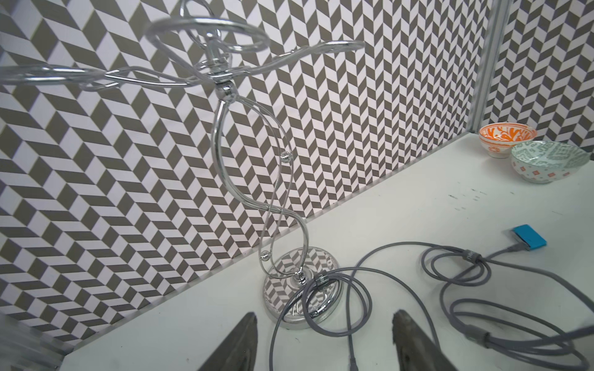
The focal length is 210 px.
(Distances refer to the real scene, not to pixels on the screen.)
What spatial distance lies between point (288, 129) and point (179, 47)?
200 mm

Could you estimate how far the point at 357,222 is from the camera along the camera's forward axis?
47.5cm

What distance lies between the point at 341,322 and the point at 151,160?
1.256 feet

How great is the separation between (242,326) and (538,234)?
507 millimetres

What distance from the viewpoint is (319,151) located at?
1.558ft

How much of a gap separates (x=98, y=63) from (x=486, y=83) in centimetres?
86.9

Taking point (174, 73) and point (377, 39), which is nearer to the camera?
point (174, 73)

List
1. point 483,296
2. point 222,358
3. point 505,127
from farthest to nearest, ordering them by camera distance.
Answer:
point 505,127 > point 483,296 > point 222,358

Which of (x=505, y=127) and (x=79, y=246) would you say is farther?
(x=505, y=127)

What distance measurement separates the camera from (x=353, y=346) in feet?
0.96

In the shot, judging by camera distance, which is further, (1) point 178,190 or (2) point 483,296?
(1) point 178,190

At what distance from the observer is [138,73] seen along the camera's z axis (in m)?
0.28

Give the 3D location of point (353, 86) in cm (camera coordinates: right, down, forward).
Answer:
(8.3, -22.7, 44.5)

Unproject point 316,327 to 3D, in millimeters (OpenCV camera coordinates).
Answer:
(1, 179, 311)

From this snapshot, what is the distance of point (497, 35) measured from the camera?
55.5 cm

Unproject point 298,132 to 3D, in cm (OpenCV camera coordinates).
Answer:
(-3.5, -13.0, 43.1)

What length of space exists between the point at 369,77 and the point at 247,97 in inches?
10.49

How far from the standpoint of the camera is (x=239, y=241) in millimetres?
468

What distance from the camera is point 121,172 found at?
0.32m

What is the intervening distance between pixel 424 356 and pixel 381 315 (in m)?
0.28

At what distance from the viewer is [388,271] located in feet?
1.21

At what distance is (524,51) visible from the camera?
0.55m

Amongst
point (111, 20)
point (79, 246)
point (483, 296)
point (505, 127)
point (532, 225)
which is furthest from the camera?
point (505, 127)
